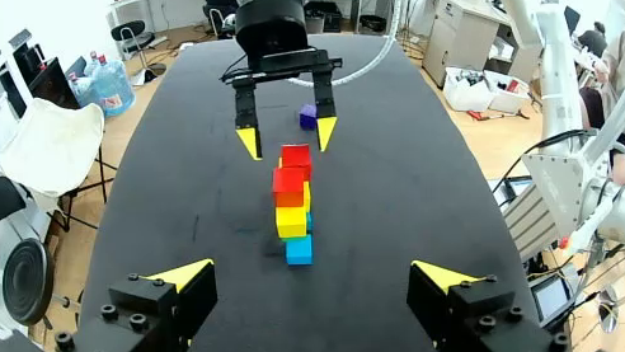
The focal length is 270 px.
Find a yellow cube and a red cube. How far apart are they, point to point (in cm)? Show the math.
Yellow cube: pixel (291, 219), depth ≈ 27.4 cm
Red cube: pixel (288, 179), depth ≈ 27.0 cm
Gap across the image ≈ 4.1 cm
Depth gap = 27.4 - 27.0 = 0.4 cm
Total distance = sqrt(gap across the image^2 + depth gap^2) = sqrt(4.1^2 + 0.4^2) = 4.1 cm
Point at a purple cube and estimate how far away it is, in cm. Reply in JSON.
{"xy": [308, 111], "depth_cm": 47.4}
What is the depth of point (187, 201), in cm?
38.2
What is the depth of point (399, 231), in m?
0.36
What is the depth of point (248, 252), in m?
0.34
